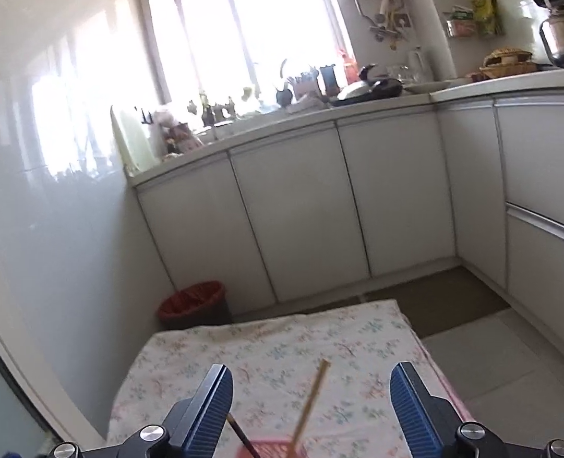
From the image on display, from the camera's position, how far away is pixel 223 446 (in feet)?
1.349

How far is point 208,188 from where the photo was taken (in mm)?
1171

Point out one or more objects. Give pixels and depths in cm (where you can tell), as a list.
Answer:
- red-lined bin [194, 306]
- black chopstick [254, 453]: 29.4 cm
- floral cloth [353, 338]: 58.2 cm
- bamboo chopstick [307, 410]

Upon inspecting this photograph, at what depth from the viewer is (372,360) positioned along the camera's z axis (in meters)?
0.507

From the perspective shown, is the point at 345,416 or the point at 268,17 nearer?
the point at 345,416

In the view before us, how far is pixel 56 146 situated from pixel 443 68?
1.640m

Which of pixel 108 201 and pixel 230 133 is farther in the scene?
pixel 230 133

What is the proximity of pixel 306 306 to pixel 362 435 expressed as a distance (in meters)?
0.935

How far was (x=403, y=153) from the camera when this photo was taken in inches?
44.76

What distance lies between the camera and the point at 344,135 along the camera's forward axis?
112.3 cm

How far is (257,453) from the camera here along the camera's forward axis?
29.6 cm

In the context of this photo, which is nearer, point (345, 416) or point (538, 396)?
point (345, 416)

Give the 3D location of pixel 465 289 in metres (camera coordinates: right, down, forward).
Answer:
(0.730, 0.218, 1.116)

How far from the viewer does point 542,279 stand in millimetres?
669

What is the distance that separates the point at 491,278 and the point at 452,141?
1.770 ft

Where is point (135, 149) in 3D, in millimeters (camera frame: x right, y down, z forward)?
(-602, -348, 1213)

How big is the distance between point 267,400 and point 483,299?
3.113ft

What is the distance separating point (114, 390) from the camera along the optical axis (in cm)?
68.0
